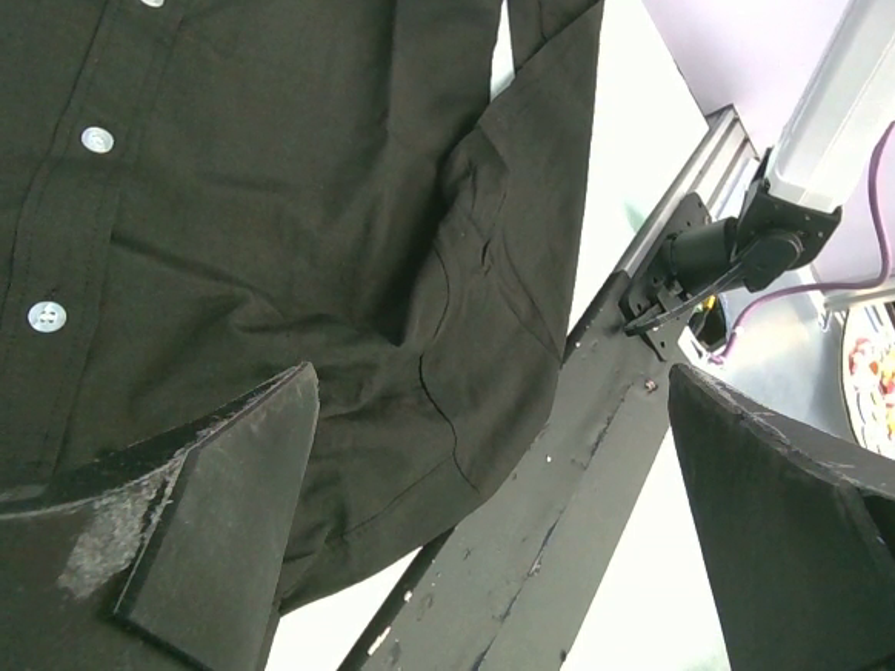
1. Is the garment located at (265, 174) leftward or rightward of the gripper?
left
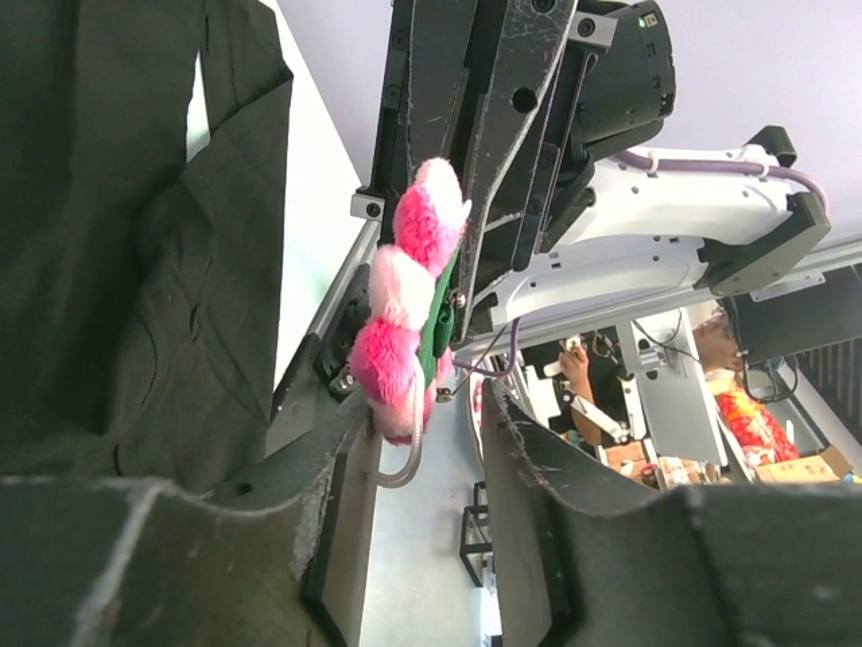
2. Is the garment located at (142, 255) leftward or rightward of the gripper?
left
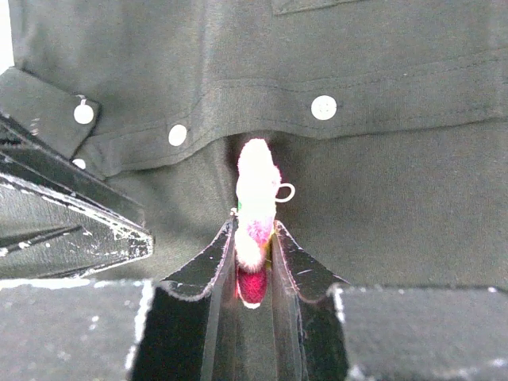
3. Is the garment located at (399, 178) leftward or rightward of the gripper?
right
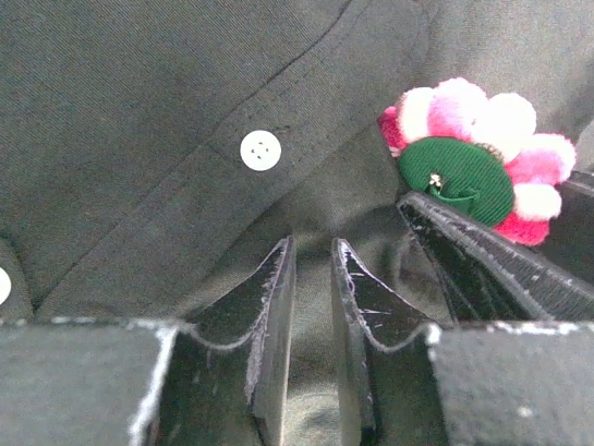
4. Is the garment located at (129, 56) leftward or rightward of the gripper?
left
